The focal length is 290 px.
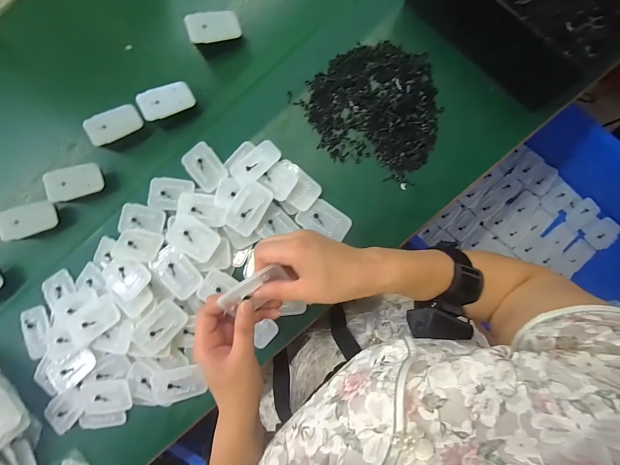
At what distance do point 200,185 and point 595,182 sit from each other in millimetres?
799

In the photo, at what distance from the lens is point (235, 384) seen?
0.872 ft

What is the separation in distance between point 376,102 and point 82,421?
58.9 centimetres

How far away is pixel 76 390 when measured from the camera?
390mm

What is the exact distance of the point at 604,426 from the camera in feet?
0.44

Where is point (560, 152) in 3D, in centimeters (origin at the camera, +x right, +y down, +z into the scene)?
(53.0, -16.9, 60.9)

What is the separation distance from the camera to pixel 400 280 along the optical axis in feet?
0.86

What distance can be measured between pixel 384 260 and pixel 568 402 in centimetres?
14.7

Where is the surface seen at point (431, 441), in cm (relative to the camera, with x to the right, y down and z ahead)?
(7.6, 13.1, 18.1)

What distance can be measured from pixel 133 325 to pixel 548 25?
0.64 meters

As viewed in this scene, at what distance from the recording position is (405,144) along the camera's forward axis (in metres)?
0.38

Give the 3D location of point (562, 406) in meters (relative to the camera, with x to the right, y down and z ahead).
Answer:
(0.131, 0.091, 0.150)

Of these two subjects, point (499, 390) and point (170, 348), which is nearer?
point (499, 390)

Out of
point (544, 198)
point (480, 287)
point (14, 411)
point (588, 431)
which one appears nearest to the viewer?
point (588, 431)

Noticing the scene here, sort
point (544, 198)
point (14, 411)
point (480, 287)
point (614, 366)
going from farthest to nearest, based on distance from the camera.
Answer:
point (544, 198)
point (14, 411)
point (480, 287)
point (614, 366)

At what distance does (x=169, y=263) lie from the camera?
1.243 feet

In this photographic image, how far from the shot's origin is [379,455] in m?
0.20

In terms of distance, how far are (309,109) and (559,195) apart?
0.62 meters

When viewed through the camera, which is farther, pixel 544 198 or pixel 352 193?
pixel 544 198

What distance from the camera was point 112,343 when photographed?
14.99 inches

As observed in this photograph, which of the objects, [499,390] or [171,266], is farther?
[171,266]

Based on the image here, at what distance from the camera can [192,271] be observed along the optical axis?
1.237 ft

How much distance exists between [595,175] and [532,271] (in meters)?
0.51
